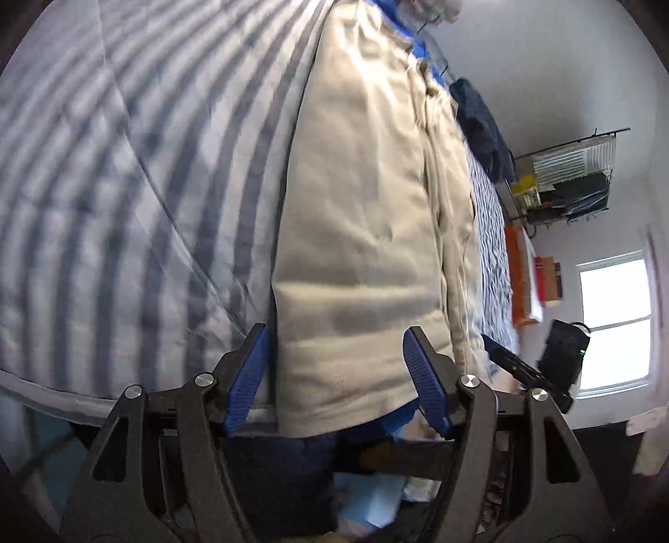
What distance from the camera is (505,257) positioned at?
58.4 cm

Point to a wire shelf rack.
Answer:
(569, 176)

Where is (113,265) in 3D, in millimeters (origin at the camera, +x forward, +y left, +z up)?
(74, 87, 0)

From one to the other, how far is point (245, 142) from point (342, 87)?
85mm

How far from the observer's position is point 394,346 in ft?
0.481

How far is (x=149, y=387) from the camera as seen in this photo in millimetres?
75

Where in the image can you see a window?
(615, 322)

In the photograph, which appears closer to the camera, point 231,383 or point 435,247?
point 231,383

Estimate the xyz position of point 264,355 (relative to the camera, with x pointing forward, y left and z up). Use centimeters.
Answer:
(10.4, 3.0, -3.8)

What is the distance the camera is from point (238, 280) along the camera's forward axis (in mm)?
115

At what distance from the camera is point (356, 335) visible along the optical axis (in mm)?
133

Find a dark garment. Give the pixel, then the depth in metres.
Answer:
(481, 130), 0.515 metres

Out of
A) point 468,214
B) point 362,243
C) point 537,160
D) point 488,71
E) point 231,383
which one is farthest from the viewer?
point 537,160

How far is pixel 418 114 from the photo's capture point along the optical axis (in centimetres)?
27.7

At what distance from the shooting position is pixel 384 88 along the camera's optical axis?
222mm

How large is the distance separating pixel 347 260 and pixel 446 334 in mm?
109

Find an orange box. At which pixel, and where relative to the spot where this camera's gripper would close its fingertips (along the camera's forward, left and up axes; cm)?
(517, 276), offset (149.8, -139.8, -4.7)

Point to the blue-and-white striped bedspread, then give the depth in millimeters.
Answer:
(126, 201), 79 millimeters

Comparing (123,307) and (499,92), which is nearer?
(123,307)

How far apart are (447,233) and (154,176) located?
25.4cm

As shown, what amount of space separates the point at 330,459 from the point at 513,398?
489mm

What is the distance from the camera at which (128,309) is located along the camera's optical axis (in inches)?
2.97
